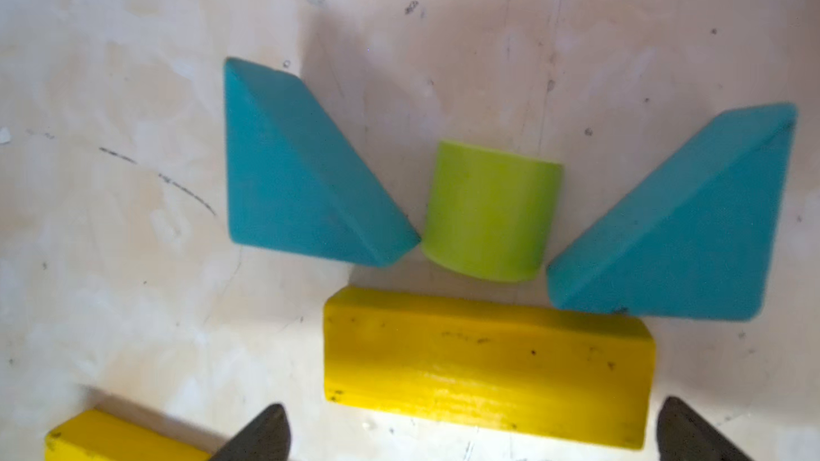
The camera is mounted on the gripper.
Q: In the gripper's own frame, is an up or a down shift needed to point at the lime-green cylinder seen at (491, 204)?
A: up
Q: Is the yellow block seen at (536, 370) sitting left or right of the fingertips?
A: right
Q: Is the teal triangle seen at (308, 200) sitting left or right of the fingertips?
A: left
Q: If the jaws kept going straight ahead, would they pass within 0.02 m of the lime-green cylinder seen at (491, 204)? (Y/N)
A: N.
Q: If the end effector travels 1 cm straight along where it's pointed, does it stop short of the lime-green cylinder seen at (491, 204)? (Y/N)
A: Y.
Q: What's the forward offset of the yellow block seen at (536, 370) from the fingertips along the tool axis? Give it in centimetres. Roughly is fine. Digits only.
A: 1
